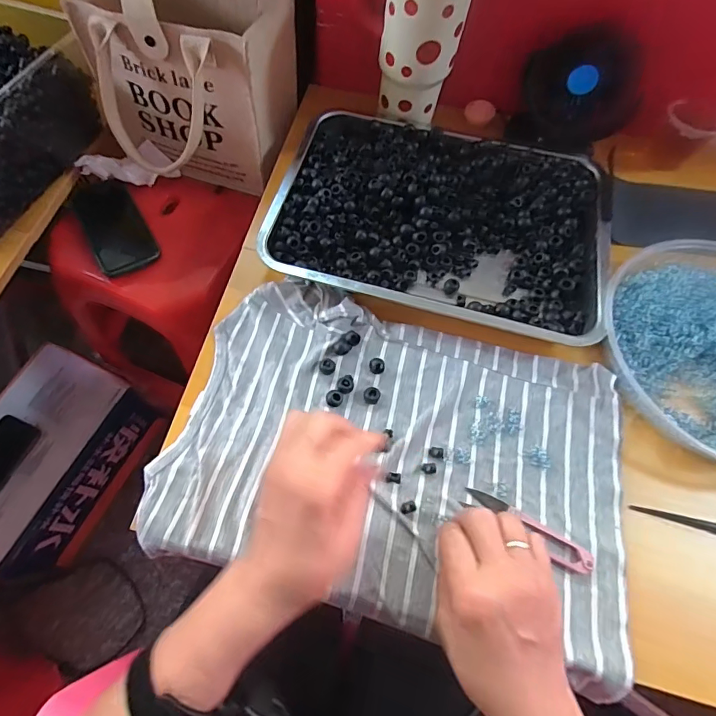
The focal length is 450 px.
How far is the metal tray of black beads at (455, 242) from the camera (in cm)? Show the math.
Edges: (269, 206), (607, 273)
Real size ≈ 37.7 cm
Size in the image = √((607 - 269)² + (273 - 206)²) = 345 px
Distance = focal length · real size / size in the image = 450 · 37.7 / 345 = 49.2 cm
